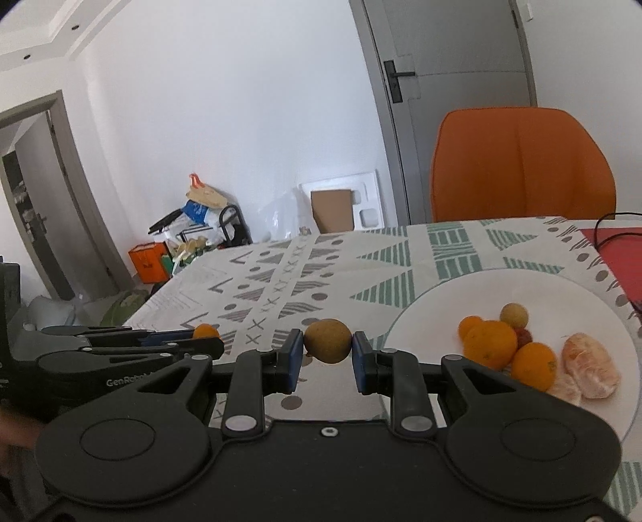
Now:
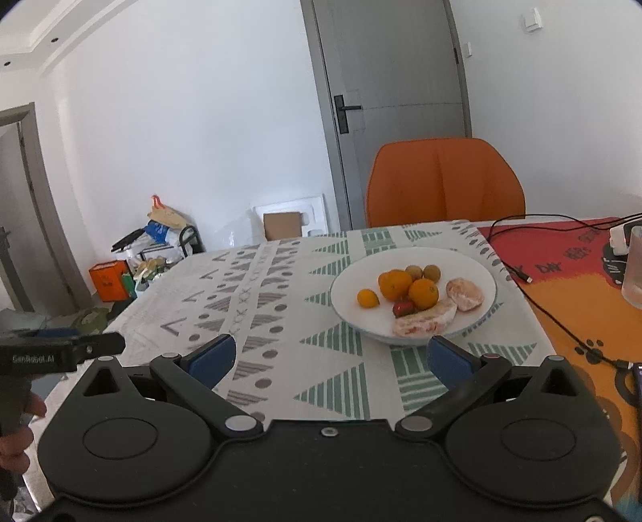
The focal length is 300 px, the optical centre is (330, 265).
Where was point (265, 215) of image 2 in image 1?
[312, 192]
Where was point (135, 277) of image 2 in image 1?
[174, 259]
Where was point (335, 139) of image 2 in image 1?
[387, 109]
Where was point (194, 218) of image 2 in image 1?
[236, 197]
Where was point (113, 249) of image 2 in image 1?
[150, 231]
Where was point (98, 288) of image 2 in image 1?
[138, 270]
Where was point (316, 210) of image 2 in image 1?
[369, 187]
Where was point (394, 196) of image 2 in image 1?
[465, 178]
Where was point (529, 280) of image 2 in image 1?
out of view
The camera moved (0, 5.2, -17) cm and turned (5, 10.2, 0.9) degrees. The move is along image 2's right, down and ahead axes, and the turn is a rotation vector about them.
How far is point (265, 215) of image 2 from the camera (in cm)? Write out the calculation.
In image 1: (312, 192)
Lens distortion: small
Corrected for the turn = (312, 192) rotated by (-5, -10.2, -0.9) degrees = (257, 218)
Disparity in x = 257 - 265 = -8 px, too small to triangulate
Depth by eye ≈ 184.3 cm
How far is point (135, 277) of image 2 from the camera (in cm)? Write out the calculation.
In image 1: (174, 259)
Lens distortion: too large to triangulate
Depth by eye ≈ 185.4 cm
